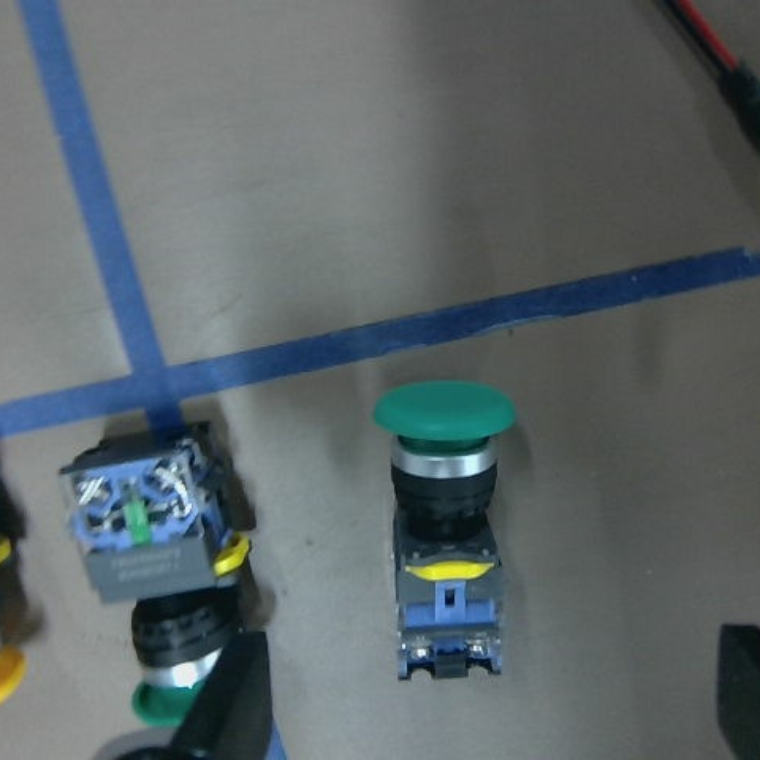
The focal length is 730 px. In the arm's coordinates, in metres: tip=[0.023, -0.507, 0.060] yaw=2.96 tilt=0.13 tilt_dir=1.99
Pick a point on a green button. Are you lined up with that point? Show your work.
Green button: pixel (442, 410)
Spot straight below the gripper: (468, 572)
Error right in the image ≈ -0.005 m
Error up in the image ≈ 0.043 m
Image right, in the arm's axes = (cos(yaw), sin(yaw)) = (cos(2.96), sin(2.96)) = (-0.984, 0.181)
Image up, in the arm's axes = (-sin(yaw), cos(yaw)) = (-0.181, -0.984)
Move = error right × image right + error up × image up = -0.005 × (-0.984, 0.181) + 0.043 × (-0.181, -0.984) = (-0.003, -0.043) m
Goal = tip + move = (0.023, -0.507) + (-0.003, -0.043) = (0.020, -0.550) m
Length of the move = √((-0.003)² + (-0.043)²) = 0.043 m
Lined up (within 0.02 m)? 0.043 ≥ 0.02, so no
